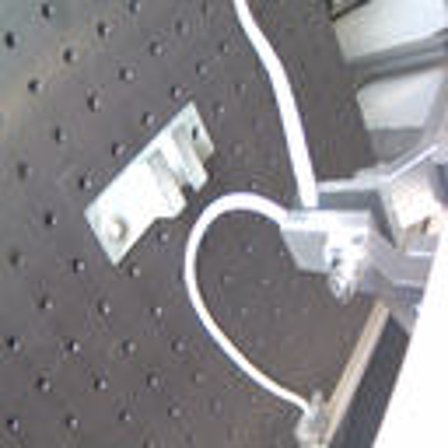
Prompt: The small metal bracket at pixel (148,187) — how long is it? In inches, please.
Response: approx. 3.5 in

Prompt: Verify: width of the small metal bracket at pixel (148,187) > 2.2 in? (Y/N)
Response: N

